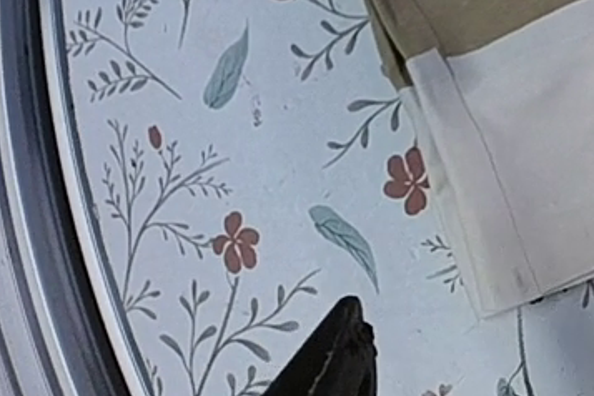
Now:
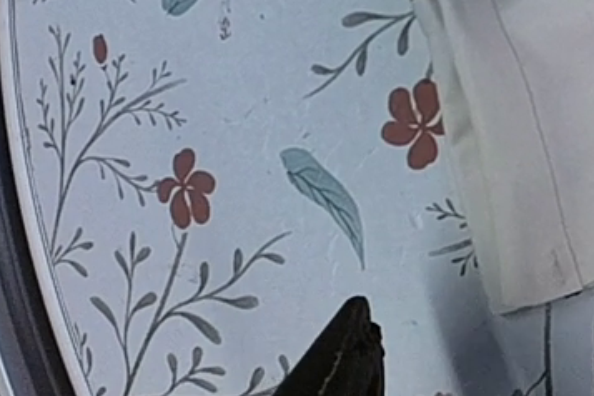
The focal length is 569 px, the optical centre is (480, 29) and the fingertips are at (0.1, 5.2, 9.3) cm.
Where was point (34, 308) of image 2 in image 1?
[101, 350]
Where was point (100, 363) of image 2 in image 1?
[170, 388]
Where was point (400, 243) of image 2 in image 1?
[404, 271]
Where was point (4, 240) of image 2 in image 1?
[72, 296]
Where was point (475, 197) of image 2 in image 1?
[455, 232]
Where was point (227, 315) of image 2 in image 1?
[274, 338]
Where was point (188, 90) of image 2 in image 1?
[232, 166]
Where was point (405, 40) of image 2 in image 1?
[396, 119]
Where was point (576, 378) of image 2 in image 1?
[546, 367]
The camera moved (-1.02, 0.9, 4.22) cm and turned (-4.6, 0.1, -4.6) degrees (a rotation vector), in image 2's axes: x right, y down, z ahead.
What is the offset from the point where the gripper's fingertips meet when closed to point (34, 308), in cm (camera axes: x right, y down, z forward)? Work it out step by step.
Match in image 1: (101, 350)
Lens distortion: too large to triangulate
Depth ≈ 12.9 cm
Right of the camera ≈ -14.5 cm
Down from the camera ≈ 9.1 cm
Offset = (right, down, depth) - fingertips = (-14.5, 9.1, 12.9) - (0.1, 5.2, 9.3) = (-14.6, 3.9, 3.6) cm
If I closed now, would that point be between the fingertips? no
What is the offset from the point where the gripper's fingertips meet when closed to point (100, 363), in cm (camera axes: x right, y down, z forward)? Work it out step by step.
Match in image 1: (170, 388)
Lens distortion: large, but it has little effect on this depth
Corrected for the turn = (170, 388) rotated by (4.6, -0.1, 4.6) degrees = (157, 303)
Shift in y = 303 - 363 = -60 px
Pixels from centre = 303 - 29 = 274 px
Depth = (focal length × move down - pixels from centre × move ahead) / shift = (569 × 0.9 - 274 × 4.22) / (-60) = (512.1 - 1156.28) / (-60) = -644.18 / (-60) = 10.7 cm
Right of the camera ≈ -9.9 cm
Down from the camera ≈ 8.7 cm
Offset = (right, down, depth) - fingertips = (-9.9, 8.7, 10.7) - (0.1, 5.2, 9.3) = (-10.0, 3.5, 1.4) cm
If I closed now, would that point be between the fingertips? no
